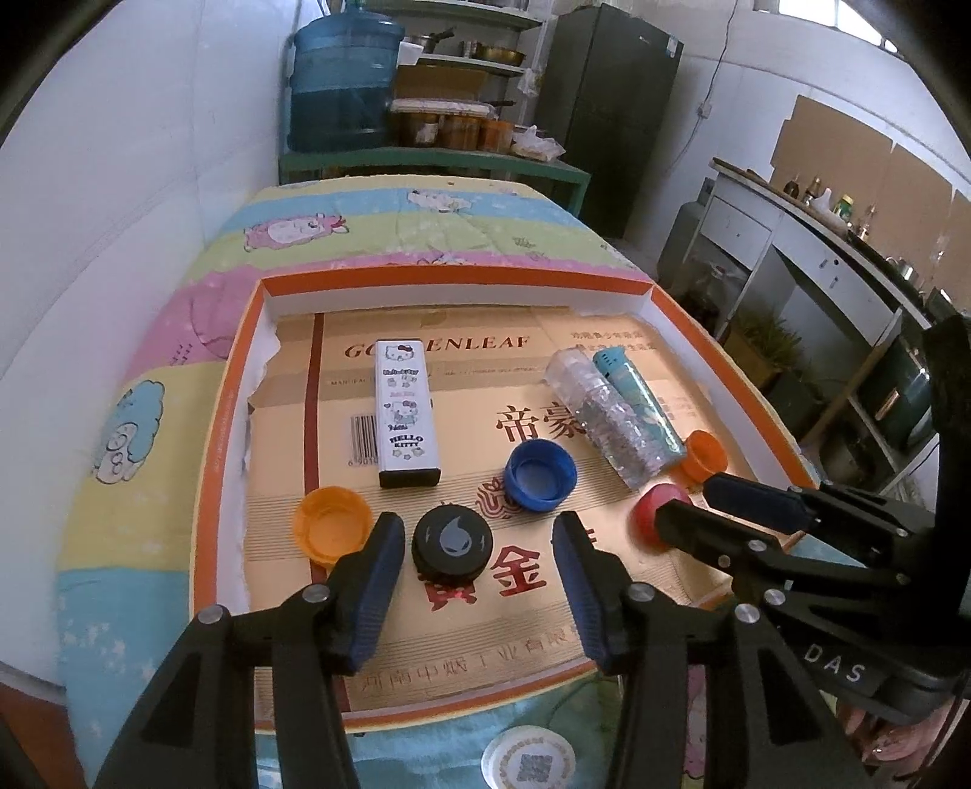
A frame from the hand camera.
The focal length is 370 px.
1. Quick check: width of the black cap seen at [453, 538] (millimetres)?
28
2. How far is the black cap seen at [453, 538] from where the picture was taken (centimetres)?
12.8
